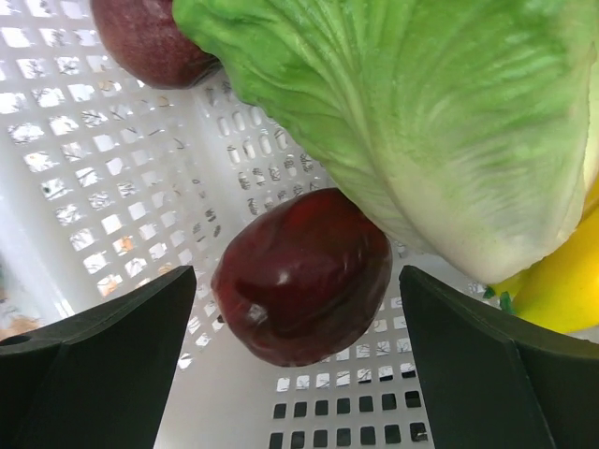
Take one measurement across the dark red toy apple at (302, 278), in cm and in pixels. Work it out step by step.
Real size ≈ 7.2 cm
Endpoints: (248, 224), (360, 336)
Size in the image = √((360 − 248)² + (336 − 224)²) = 158 px
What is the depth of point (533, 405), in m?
0.064
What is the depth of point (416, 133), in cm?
9.8
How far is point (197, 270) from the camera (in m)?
0.193
